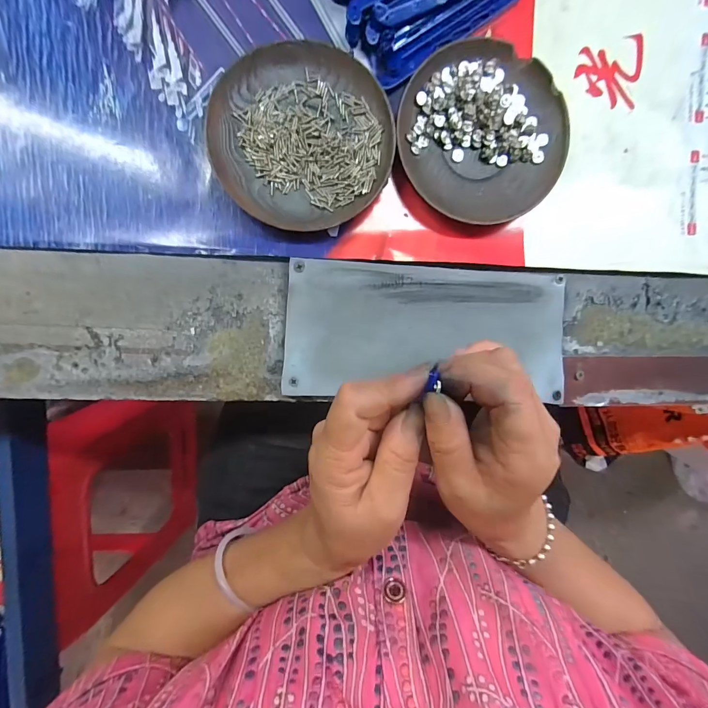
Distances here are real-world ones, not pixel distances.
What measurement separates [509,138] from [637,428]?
2.222 ft

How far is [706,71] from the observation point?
0.874 feet

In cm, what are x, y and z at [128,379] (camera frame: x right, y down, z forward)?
(-15.5, 1.7, 25.0)

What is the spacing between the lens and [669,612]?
1.102m

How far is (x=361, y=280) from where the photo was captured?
250mm

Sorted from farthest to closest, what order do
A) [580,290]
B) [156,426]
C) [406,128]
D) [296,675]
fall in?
[156,426] > [580,290] > [406,128] > [296,675]

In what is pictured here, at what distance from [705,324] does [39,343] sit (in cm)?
48.2

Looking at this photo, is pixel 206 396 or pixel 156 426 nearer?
pixel 206 396

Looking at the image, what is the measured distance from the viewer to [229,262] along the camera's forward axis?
0.252 meters

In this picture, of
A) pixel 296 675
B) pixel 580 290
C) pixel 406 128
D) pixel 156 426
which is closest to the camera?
pixel 296 675

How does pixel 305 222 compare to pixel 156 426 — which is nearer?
pixel 305 222

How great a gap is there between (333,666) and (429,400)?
151 mm

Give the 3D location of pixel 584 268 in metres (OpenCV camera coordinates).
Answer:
(0.168, -0.062, 0.266)

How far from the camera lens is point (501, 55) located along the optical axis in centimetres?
24.2

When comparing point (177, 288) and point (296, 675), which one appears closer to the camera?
point (296, 675)

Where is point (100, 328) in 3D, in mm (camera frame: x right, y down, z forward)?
(-171, -17, 247)

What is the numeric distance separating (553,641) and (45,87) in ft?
1.471

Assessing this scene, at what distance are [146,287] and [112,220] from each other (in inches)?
1.92

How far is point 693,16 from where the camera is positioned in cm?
26.3

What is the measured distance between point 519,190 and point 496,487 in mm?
197

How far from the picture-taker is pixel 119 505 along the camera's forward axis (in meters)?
0.920

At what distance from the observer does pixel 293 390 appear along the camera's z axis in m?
0.253

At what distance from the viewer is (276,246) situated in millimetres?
249
